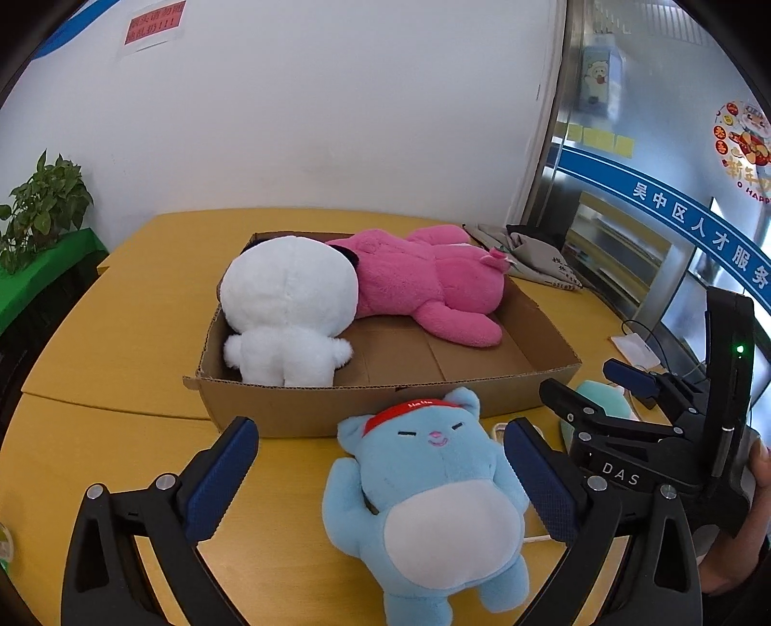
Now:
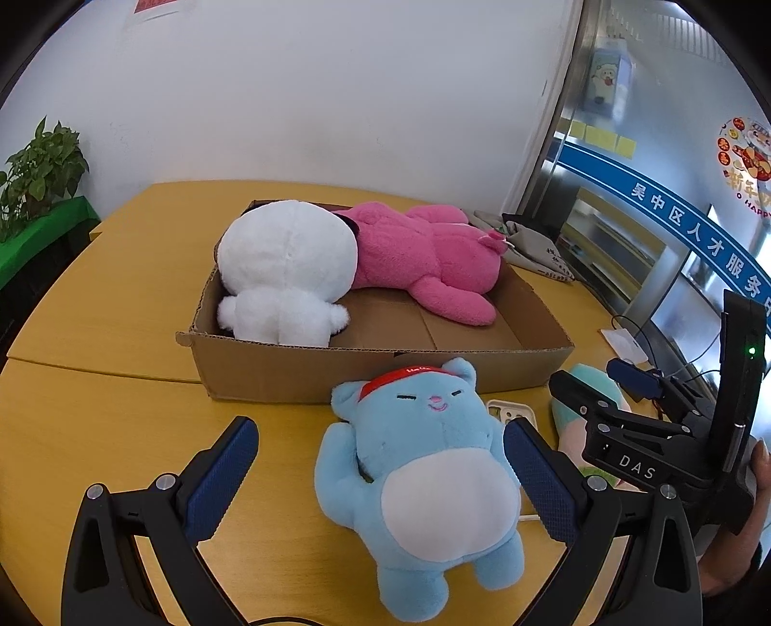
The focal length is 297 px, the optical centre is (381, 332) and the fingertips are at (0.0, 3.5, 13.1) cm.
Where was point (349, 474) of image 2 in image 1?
[355, 506]
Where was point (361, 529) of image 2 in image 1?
[367, 559]
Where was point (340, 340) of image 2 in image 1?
[344, 373]
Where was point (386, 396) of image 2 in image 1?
[388, 432]
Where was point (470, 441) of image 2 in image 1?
[471, 473]
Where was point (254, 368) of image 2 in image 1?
[261, 407]
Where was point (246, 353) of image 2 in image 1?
[252, 395]
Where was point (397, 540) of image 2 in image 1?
[401, 570]
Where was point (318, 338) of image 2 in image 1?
[322, 374]
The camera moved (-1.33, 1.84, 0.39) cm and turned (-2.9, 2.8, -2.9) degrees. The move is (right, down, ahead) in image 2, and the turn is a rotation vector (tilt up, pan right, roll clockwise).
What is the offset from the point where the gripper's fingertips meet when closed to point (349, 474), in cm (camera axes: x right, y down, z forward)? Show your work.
In image 1: (355, 506)
Lens distortion: too large to triangulate
Estimated depth: about 20.3 cm
Right of the camera: about -2.4 cm
Down from the camera: about 10.6 cm
From the fingertips = (right, down, depth) - fingertips = (-2.4, 10.6, 20.3) - (0.0, 3.5, 13.1) = (-2.4, 7.1, 7.2) cm
Between the fingers? no
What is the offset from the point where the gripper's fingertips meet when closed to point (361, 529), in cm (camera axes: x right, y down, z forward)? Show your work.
In image 1: (367, 559)
Lens distortion: too large to triangulate
Estimated depth: about 16.9 cm
Right of the camera: about -1.3 cm
Down from the camera: about 13.4 cm
From the fingertips = (right, down, depth) - fingertips = (-1.3, 13.4, 16.9) - (0.0, 3.5, 13.1) = (-1.3, 9.9, 3.8) cm
Between the fingers? no
